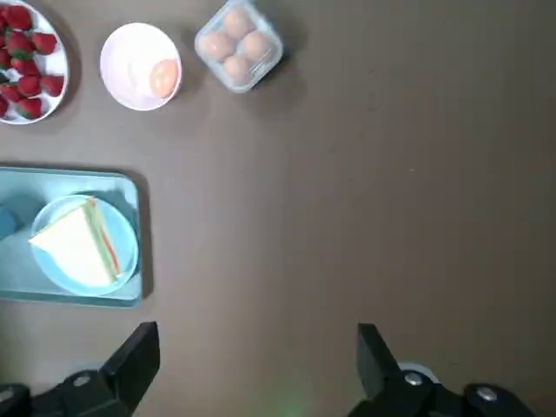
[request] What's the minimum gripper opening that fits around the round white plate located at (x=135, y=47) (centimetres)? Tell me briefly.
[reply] 12.2 cm
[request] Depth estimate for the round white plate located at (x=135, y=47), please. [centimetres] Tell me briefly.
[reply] Estimated at 49.7 cm.
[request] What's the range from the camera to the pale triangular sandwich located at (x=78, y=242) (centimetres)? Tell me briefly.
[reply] Roughly 54.6 cm.
